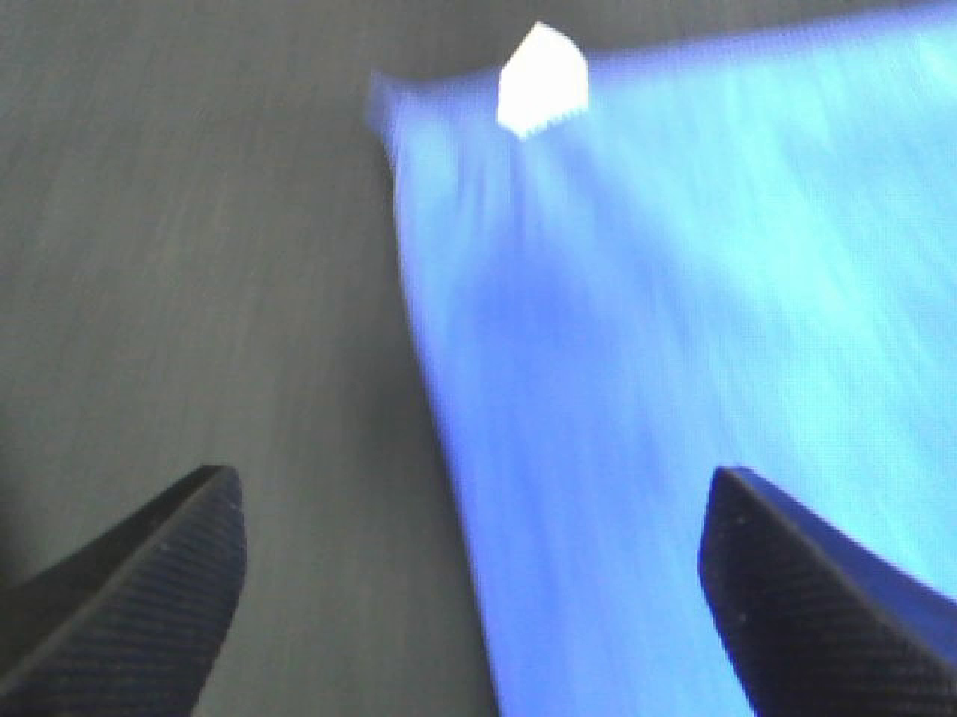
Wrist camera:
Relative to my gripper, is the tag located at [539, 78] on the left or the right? Right.
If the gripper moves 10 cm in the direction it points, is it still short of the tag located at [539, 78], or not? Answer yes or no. Yes.
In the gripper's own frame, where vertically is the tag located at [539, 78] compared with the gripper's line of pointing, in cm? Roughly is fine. Up 6 cm.
